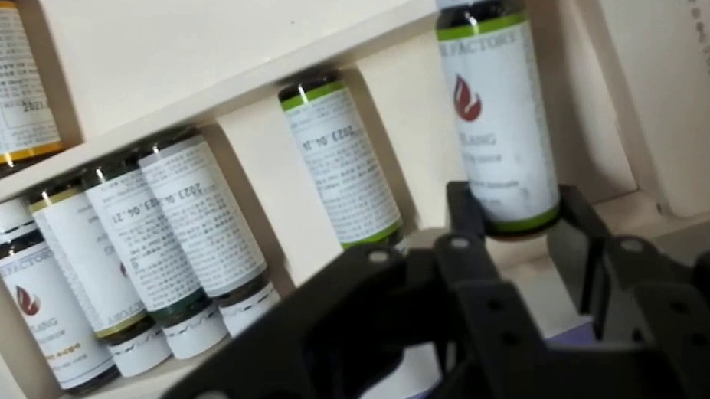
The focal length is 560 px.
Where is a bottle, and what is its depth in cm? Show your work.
Location: (481, 27)
Opposite edges: (451, 96), (538, 79)
Apparent size = √((538 - 451)² + (96 - 79)²) = 89 px
Physical size ≈ 2.3 cm
Depth = focal length · physical size / apparent size = 560 · 2.3 / 89 = 14.5 cm
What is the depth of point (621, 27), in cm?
16.7
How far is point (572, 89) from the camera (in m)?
0.197
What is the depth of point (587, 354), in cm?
9.5
